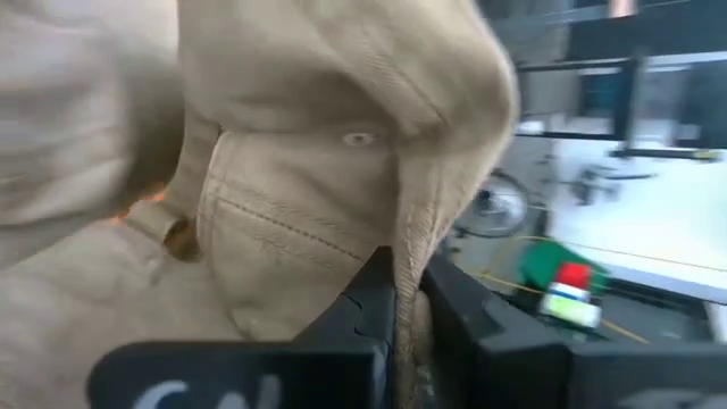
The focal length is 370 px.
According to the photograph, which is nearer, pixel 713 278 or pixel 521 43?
pixel 521 43

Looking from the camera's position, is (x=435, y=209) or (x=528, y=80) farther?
(x=528, y=80)

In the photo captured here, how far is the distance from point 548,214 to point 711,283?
1.68 metres

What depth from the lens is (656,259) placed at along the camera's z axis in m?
3.97

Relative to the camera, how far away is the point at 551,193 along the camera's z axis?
15.377 ft

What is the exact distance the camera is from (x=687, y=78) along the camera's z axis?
2260 millimetres

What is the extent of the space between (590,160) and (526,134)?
1.71 meters

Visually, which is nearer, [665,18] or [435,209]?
[435,209]

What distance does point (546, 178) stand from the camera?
14.910 ft

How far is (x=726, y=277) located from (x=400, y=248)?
5.12m

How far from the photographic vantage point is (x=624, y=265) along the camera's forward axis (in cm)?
420.8

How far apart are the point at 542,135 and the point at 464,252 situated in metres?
1.22

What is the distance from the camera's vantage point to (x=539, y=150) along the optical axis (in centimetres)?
407.1

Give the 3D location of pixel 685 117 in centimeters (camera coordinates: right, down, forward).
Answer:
(204.9, -53.1, 231.3)

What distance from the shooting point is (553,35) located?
8.926 ft

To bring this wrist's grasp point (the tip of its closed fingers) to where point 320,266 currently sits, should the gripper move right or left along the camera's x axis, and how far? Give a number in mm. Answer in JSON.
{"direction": "left", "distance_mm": 25}

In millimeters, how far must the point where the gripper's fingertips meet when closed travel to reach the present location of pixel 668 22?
3219

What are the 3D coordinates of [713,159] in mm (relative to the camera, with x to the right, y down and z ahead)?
(2094, -248, 2175)

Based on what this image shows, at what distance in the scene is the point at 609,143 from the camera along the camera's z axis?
2.73m

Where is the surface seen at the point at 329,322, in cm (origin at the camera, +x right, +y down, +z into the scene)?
(-0.6, 2.0, 6.3)

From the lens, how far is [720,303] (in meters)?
3.75

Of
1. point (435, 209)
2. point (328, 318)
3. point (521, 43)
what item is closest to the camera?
point (328, 318)

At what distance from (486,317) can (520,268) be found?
190.93 inches

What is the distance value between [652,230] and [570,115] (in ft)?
5.57

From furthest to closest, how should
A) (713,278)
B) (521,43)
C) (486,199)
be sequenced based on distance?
(713,278) > (521,43) > (486,199)

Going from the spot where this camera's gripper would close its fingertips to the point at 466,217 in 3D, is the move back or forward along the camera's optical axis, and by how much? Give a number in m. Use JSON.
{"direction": "forward", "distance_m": 2.259}

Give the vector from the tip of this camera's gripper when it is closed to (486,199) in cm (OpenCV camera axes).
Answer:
(78.5, -3.2, 225.1)
